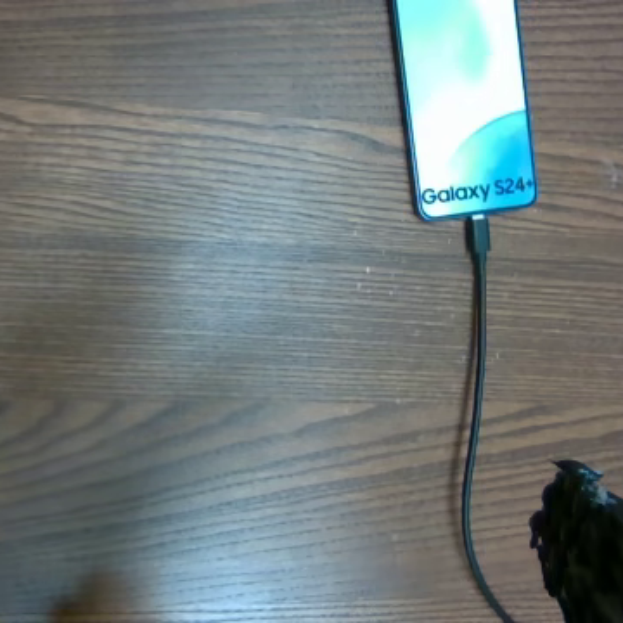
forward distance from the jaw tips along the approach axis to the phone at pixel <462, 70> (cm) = 28.3
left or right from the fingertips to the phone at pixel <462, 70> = right
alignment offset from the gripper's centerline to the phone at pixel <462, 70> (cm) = right by 13.1 / up by 5.6
